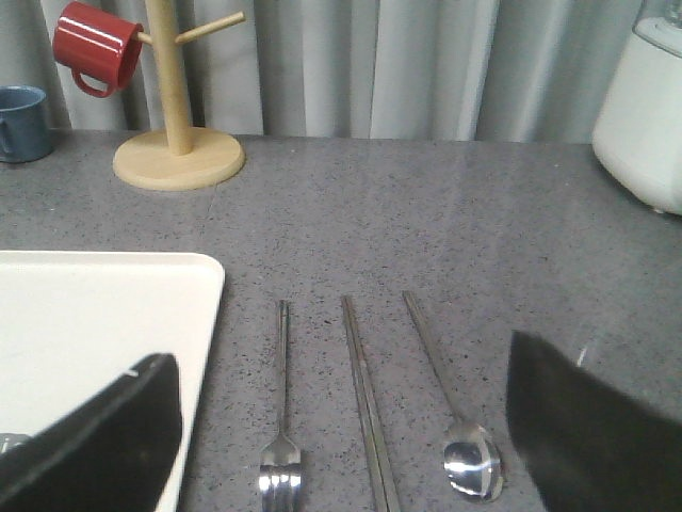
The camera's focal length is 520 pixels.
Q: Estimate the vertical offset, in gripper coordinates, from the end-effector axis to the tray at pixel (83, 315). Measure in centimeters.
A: 12.5 cm down
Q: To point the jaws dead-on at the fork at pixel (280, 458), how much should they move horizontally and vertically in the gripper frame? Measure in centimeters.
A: 3.8 cm left, then 15.6 cm down
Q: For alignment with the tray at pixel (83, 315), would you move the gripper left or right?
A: left
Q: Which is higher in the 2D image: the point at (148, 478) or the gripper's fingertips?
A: the gripper's fingertips
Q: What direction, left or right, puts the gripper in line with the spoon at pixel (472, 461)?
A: right
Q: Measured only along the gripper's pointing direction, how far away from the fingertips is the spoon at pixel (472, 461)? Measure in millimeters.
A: approximately 159 mm
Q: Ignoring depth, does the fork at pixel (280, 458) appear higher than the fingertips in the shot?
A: no
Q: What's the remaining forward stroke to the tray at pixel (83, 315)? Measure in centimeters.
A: approximately 26.5 cm
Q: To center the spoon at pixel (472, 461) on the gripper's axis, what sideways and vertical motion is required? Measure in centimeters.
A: 7.8 cm right, then 16.7 cm down
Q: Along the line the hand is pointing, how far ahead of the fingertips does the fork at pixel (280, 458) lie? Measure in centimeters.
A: approximately 14.8 cm
